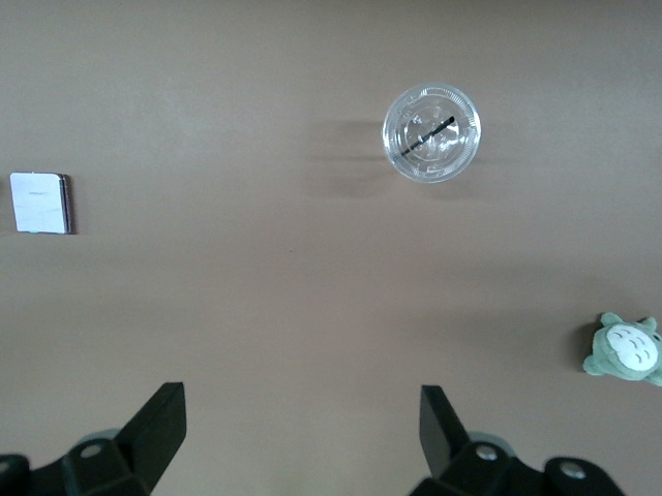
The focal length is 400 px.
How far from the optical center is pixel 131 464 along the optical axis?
0.369ft

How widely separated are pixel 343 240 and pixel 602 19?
0.44 metres

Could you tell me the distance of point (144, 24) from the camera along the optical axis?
0.53 meters

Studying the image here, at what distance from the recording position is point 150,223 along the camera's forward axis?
58.0 centimetres

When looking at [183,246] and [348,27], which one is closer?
[348,27]

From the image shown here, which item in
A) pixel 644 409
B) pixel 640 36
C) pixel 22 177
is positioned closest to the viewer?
pixel 640 36

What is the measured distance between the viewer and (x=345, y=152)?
55.0 centimetres

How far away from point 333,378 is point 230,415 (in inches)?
7.01

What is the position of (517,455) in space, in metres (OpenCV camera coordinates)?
(0.290, 0.324, 0.625)

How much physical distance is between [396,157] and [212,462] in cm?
56.7

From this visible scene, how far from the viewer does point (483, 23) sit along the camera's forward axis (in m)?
0.51

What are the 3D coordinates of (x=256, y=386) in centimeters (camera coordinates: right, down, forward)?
(-12.1, 21.4, 62.1)

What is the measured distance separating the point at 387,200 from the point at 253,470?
1.590 ft

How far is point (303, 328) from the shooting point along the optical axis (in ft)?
1.97

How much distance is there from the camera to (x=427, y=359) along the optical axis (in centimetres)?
60.0

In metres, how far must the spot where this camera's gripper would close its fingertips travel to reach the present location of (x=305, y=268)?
0.42

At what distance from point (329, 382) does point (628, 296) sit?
45.4 centimetres

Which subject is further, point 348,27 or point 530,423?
point 530,423

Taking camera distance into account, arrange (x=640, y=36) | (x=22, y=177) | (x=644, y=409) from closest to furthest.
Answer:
1. (x=640, y=36)
2. (x=22, y=177)
3. (x=644, y=409)

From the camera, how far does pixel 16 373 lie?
2.082 feet

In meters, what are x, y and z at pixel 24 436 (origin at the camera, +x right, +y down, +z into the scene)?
(-0.511, 0.309, 0.656)

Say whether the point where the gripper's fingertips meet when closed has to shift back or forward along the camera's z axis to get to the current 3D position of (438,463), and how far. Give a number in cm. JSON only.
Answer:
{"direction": "back", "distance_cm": 4.0}

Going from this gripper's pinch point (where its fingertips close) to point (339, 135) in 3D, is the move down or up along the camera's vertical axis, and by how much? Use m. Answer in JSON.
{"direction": "up", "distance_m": 0.215}

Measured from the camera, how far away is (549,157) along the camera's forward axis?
1.768ft

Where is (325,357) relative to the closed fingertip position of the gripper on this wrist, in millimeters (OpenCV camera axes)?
(-2, 103, 443)

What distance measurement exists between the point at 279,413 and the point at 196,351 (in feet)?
0.54

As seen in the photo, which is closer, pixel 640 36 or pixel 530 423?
pixel 640 36
